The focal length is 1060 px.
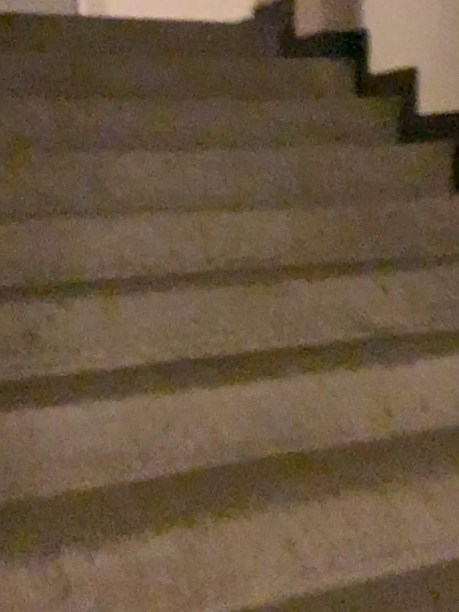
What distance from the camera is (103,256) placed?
255 centimetres

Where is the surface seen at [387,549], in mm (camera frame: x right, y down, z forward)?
(275, 426, 1851)

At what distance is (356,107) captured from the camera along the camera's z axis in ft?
11.7

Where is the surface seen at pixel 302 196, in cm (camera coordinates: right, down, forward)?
(20, -31, 296)

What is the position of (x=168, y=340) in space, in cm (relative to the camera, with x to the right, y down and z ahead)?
(-13, 7, 229)

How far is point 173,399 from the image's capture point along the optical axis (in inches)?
81.8

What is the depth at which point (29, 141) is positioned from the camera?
9.60 ft

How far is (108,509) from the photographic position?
1.84 m

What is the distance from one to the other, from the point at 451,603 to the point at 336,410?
0.47 m

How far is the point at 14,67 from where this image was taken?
3292 mm

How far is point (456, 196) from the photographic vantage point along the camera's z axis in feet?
9.92

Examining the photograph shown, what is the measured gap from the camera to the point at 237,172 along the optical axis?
303cm

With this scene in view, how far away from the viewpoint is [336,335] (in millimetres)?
2406
